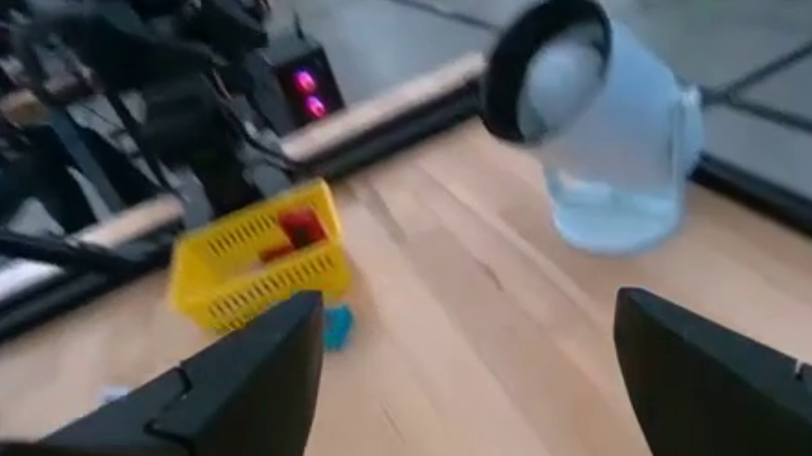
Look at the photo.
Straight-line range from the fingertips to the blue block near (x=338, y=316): 38.3 cm.
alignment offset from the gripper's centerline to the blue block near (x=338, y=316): Left 7.6 cm and down 18.8 cm.
